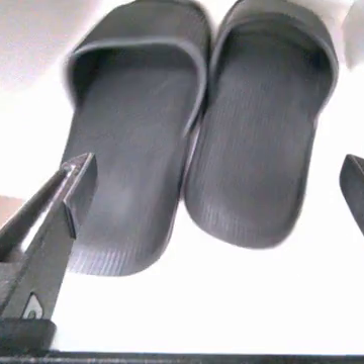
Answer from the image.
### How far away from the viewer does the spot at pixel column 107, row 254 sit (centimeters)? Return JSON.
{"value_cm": 19.1}

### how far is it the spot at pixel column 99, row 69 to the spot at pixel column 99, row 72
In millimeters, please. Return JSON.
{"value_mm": 2}

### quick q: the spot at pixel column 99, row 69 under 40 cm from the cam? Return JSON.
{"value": true}

